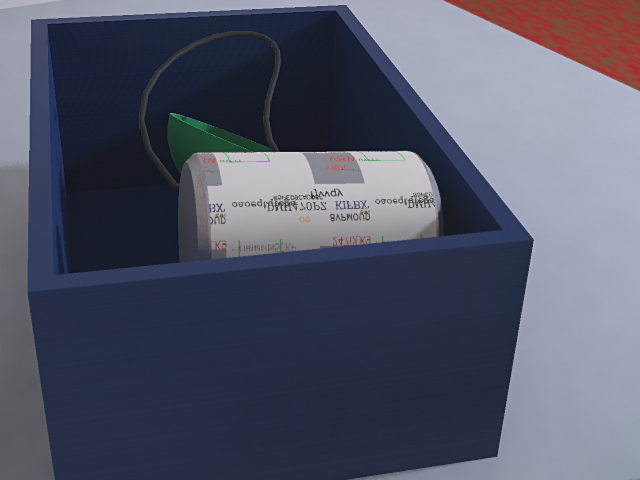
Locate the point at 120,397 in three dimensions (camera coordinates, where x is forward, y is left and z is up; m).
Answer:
(0.400, 0.080, -0.063)

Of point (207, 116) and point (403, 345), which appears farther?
point (207, 116)

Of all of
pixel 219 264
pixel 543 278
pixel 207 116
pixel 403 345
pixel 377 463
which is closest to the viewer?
pixel 219 264

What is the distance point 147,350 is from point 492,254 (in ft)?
0.471

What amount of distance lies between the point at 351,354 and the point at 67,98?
0.310 m

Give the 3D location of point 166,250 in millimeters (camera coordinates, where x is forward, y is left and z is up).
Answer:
(610, 94, -6)

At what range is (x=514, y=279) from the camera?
16.39 inches

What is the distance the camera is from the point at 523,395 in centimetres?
50.9

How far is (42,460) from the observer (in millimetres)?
459

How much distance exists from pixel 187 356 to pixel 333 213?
88mm

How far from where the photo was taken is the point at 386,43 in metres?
0.937

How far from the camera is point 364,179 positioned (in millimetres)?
439

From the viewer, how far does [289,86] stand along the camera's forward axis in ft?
2.184

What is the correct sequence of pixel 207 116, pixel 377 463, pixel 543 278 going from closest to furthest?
1. pixel 377 463
2. pixel 543 278
3. pixel 207 116

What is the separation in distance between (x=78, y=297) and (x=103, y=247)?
0.801 ft

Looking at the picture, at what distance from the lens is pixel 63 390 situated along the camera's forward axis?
391mm

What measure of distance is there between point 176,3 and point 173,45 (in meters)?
0.405

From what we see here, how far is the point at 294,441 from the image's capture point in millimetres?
435

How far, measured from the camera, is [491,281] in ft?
1.358

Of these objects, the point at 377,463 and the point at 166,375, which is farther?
the point at 377,463

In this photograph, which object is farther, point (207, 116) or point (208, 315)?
point (207, 116)

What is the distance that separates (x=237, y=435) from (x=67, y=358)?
8.3cm

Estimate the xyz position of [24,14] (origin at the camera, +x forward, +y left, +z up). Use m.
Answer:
(0.973, 0.288, 0.220)
